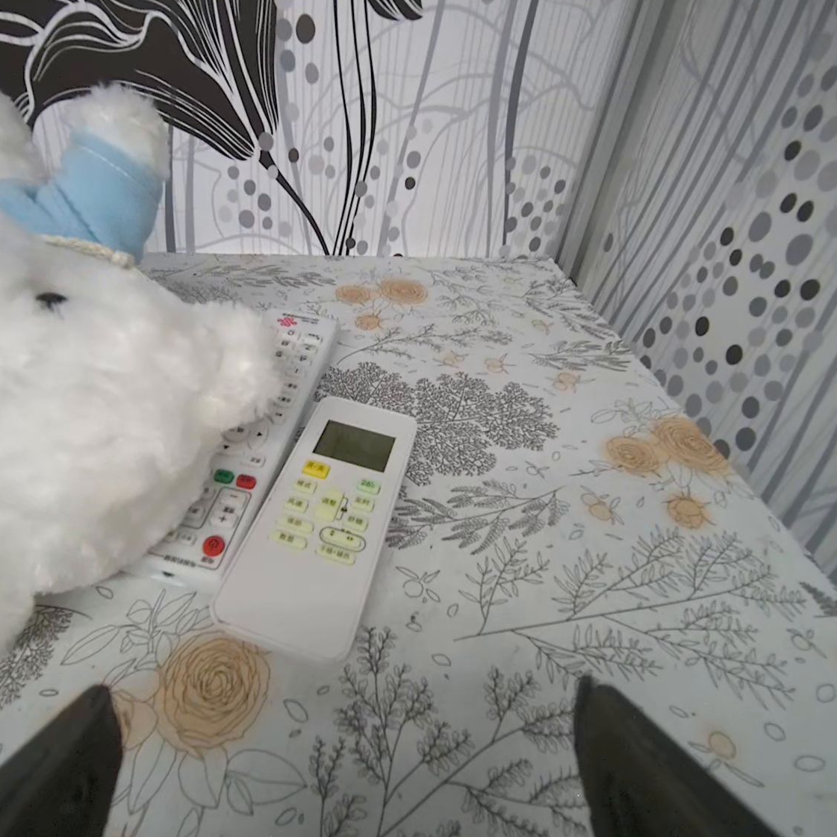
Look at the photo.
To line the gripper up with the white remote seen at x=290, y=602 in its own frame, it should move 23 mm left and 48 mm down.
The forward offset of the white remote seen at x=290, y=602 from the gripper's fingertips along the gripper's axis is 76 mm.
